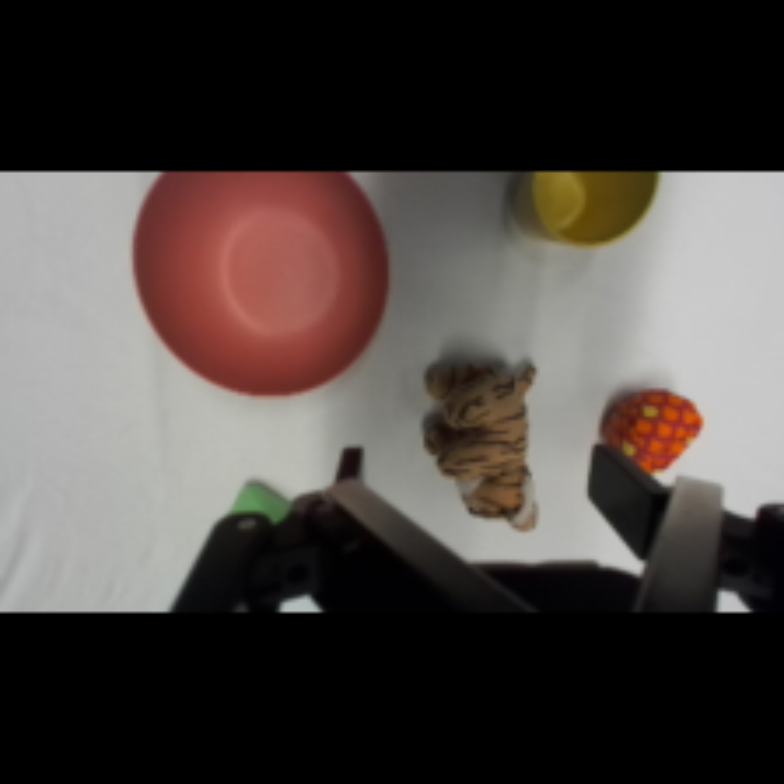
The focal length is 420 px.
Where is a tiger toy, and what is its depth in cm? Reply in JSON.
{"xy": [481, 439], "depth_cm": 31.2}
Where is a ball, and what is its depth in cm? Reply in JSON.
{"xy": [652, 428], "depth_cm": 31.8}
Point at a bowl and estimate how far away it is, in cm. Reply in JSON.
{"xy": [264, 278], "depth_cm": 33.8}
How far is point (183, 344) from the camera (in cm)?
30.4
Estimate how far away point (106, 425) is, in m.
0.367
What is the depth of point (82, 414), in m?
0.365
